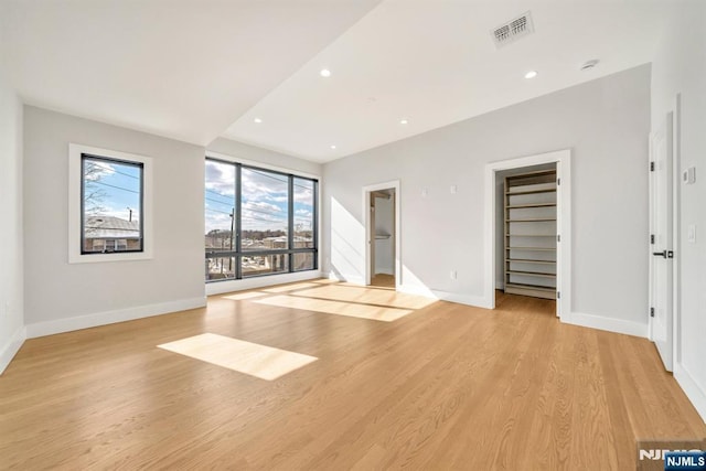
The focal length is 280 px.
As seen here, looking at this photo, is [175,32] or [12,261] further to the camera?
[12,261]

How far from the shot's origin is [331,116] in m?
4.22

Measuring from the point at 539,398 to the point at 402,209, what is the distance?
3764 millimetres

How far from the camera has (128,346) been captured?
2.76 meters

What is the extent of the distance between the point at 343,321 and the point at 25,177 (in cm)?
381

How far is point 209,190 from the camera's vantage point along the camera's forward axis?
203 inches

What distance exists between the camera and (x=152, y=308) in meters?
3.83

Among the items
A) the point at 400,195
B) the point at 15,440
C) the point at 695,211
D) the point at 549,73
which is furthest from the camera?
the point at 400,195

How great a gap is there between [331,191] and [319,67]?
388 centimetres

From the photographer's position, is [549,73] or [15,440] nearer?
[15,440]

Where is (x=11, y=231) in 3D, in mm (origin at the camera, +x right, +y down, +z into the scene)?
(-3143, -41, 2576)

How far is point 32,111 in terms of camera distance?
304 centimetres

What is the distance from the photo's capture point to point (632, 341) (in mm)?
2822

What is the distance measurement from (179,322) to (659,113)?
5567mm

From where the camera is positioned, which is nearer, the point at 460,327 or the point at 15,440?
the point at 15,440

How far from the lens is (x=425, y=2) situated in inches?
84.3

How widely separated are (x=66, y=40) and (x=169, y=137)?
2049 millimetres

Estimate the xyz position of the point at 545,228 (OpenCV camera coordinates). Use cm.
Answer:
(338, -12, 492)

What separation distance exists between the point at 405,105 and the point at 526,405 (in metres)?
3.58

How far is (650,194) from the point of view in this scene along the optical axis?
2848 mm

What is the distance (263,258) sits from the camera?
19.6 ft

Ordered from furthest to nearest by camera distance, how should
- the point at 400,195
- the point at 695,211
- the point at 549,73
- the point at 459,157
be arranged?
the point at 400,195, the point at 459,157, the point at 549,73, the point at 695,211

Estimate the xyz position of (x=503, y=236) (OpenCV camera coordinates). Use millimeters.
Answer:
(2932, 21, 5449)
